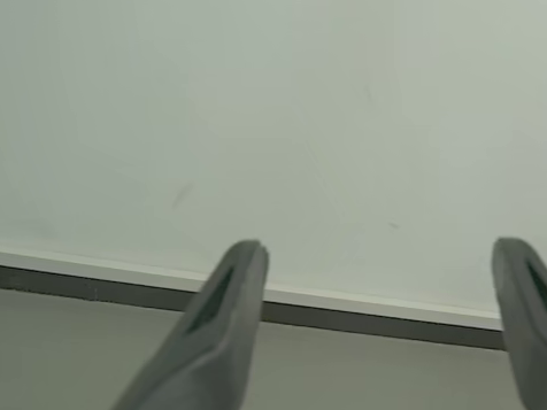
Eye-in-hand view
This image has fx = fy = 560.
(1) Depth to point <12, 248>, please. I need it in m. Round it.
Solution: 0.82 m
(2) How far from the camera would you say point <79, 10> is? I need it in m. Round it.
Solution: 0.65 m
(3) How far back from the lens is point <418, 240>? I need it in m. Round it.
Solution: 0.77 m
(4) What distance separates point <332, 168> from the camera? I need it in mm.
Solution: 720 mm
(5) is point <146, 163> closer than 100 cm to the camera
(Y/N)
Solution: Y
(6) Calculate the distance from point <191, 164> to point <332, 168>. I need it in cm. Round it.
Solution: 18 cm
